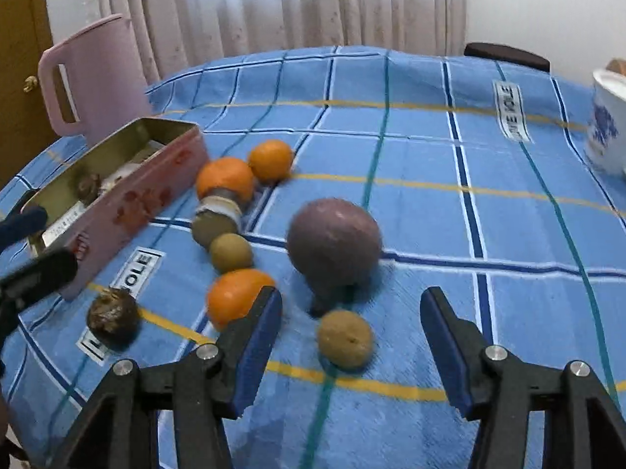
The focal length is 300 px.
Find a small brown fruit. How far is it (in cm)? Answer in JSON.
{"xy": [345, 338], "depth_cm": 12.2}
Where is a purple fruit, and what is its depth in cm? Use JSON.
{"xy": [334, 242], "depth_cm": 14.2}
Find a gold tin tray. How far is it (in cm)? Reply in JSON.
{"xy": [144, 191], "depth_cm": 20.8}
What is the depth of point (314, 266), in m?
0.15
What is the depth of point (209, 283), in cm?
16.9
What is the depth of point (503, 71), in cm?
32.4
